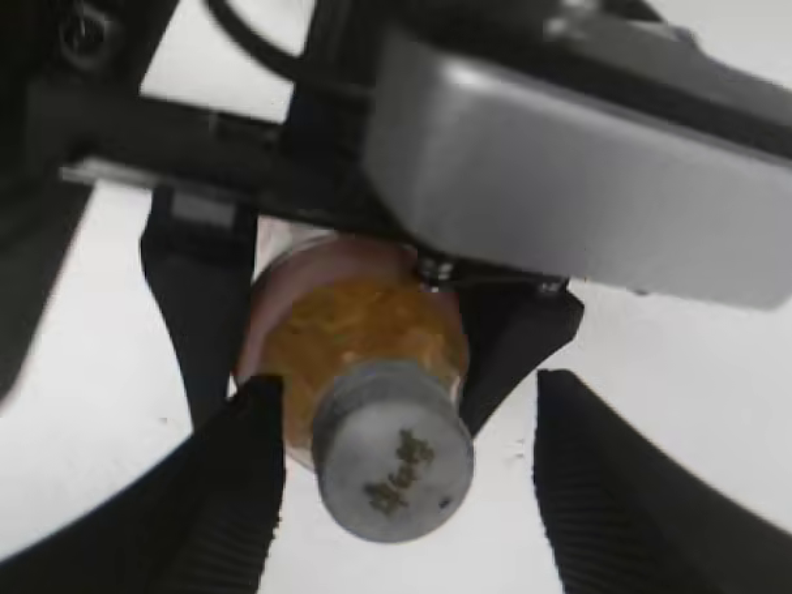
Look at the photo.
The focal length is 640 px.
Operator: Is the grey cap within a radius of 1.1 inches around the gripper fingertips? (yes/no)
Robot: yes
